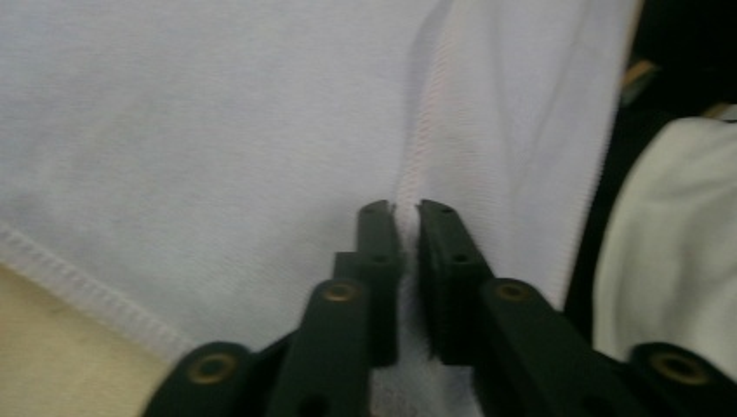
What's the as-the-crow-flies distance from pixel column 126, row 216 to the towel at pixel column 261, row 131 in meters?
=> 0.043
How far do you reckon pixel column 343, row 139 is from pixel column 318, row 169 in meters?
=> 0.016
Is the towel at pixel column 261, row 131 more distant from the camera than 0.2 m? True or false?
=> False.
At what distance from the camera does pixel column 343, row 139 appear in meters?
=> 0.124
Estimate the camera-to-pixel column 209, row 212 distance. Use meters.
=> 0.097
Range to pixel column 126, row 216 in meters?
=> 0.090
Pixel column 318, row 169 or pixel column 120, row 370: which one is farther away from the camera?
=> pixel column 318, row 169
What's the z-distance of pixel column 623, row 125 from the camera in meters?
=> 0.262
